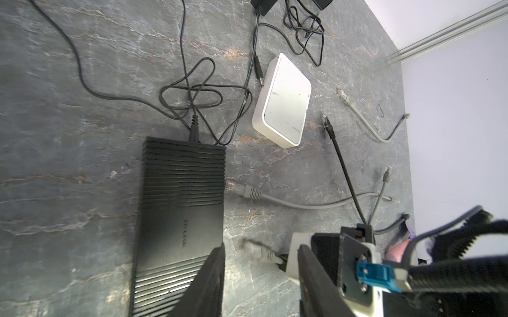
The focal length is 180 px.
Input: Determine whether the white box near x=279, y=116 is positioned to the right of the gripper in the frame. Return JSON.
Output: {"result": true}
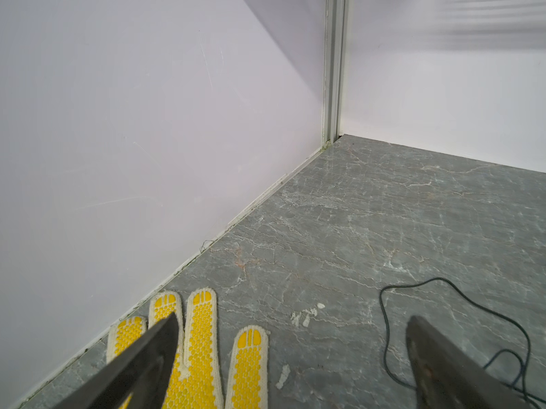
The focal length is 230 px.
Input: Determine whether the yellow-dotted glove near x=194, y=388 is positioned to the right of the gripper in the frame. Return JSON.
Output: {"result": false}
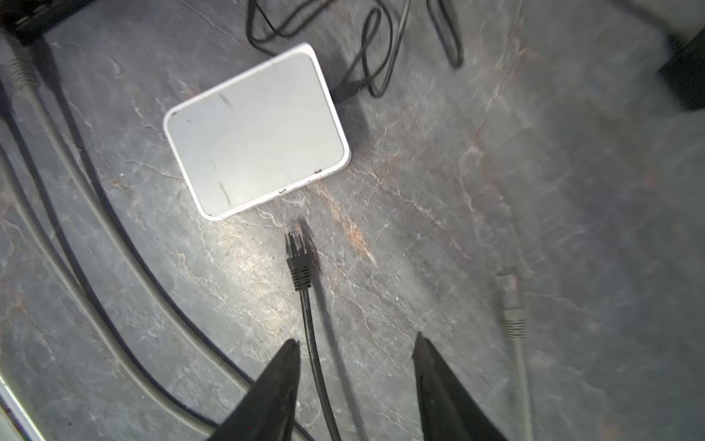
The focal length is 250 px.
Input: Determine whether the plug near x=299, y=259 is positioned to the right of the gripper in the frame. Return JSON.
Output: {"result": false}
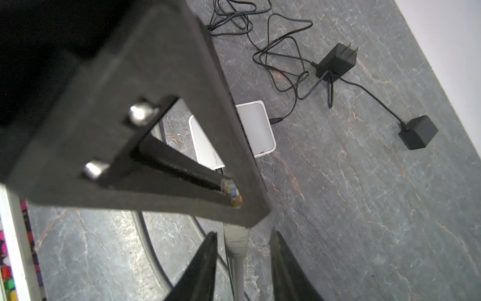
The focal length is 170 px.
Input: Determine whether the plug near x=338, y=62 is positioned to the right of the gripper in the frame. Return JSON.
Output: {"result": true}
